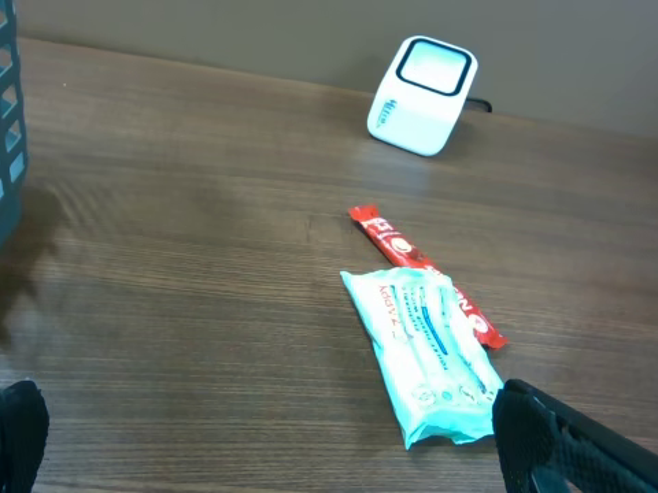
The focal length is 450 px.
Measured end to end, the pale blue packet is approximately 12 cm.
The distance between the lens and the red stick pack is 35 cm.
